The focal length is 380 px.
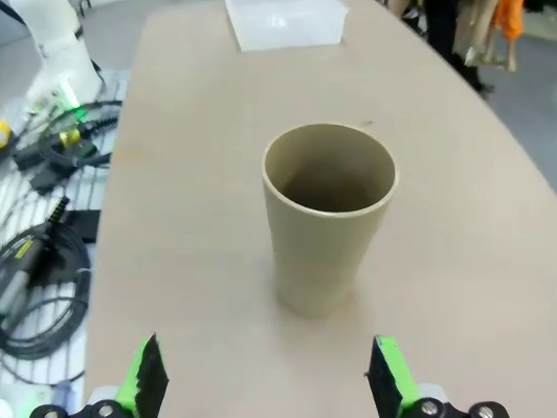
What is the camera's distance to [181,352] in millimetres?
310

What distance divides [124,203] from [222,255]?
143mm

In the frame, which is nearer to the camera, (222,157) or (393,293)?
(393,293)

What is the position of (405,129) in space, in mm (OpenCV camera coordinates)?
(180, -114, 512)

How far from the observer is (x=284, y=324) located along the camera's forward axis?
1.082 feet

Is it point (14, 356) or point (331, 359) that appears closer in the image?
point (331, 359)

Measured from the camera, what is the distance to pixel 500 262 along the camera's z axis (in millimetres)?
369

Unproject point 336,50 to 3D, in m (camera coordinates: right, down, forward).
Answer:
(0.110, -0.296, 0.666)

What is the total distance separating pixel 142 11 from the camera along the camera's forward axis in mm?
2909

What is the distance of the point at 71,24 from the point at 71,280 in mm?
542

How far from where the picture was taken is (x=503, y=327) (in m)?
0.320

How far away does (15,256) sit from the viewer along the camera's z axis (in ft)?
1.620

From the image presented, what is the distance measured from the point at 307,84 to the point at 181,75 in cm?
21.3

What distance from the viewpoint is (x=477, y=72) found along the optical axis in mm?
2110

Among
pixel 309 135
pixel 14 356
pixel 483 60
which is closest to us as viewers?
pixel 309 135

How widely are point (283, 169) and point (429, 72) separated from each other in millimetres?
498

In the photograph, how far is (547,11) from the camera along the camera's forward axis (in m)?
3.720

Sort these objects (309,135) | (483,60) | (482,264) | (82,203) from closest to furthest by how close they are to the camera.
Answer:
(309,135) → (482,264) → (82,203) → (483,60)

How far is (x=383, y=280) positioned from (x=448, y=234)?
0.102 meters

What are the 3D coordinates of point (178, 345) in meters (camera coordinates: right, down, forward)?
(-0.088, 0.120, 0.315)

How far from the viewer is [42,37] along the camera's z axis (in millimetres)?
628

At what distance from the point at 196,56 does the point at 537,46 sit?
12.075ft

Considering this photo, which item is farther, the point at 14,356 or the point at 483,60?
the point at 483,60
